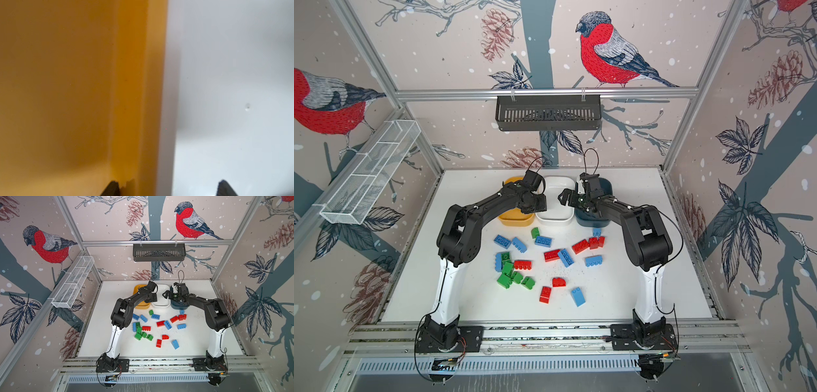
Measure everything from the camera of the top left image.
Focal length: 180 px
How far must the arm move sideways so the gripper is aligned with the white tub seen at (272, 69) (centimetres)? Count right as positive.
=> 8.1
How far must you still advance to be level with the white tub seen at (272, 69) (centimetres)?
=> 6.4
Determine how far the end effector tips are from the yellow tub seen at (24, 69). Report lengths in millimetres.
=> 97
